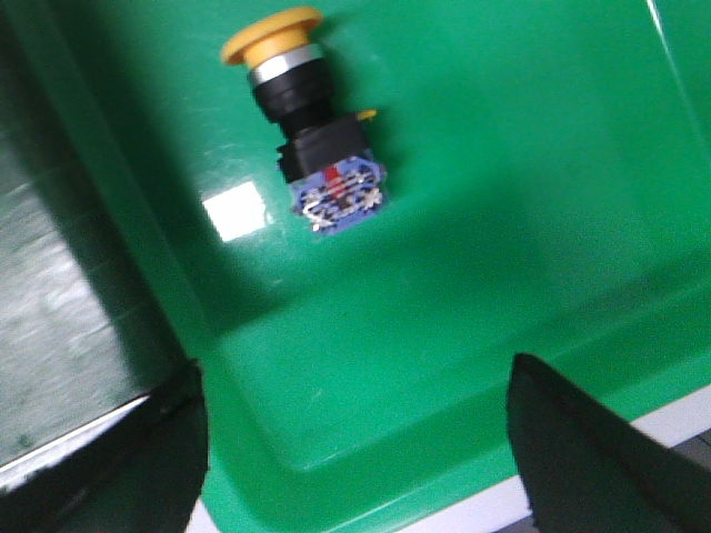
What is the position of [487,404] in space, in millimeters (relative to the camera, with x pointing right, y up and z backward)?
(57, -63, -231)

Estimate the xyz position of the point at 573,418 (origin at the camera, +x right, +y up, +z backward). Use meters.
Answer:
(0.035, -0.026, -0.087)

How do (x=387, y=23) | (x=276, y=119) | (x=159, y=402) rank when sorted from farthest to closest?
(x=387, y=23) > (x=276, y=119) > (x=159, y=402)

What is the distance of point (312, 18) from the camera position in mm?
186

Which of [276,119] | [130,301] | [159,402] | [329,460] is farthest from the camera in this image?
[329,460]

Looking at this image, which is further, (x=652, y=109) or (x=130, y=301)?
(x=652, y=109)

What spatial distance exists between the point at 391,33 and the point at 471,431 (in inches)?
6.42

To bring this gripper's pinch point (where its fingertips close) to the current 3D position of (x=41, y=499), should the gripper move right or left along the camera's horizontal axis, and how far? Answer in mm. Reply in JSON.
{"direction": "left", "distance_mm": 41}

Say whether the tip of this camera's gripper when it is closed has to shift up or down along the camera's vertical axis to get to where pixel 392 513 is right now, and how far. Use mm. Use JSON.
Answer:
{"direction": "down", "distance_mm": 68}

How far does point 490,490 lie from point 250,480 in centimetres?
10.5

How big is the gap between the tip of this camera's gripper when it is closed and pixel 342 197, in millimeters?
96

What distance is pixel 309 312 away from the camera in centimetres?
23.2

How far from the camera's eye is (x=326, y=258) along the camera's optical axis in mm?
229

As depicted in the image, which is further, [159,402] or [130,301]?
[130,301]

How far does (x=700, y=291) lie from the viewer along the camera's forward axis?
23.9 centimetres

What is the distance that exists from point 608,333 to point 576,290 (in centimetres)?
2.4

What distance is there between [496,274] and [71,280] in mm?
161

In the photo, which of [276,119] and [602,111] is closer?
[276,119]

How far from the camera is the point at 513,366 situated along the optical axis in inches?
4.35

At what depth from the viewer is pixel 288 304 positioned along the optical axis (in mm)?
231

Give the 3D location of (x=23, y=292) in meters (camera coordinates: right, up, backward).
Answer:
(-0.096, -0.011, -0.161)

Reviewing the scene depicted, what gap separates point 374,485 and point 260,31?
0.577 ft

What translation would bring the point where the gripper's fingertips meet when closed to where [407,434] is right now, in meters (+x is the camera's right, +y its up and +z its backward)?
(0.021, -0.045, -0.118)

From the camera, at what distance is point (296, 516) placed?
221 millimetres

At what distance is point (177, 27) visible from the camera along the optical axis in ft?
0.704

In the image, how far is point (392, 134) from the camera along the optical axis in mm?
223

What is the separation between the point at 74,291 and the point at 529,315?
176mm
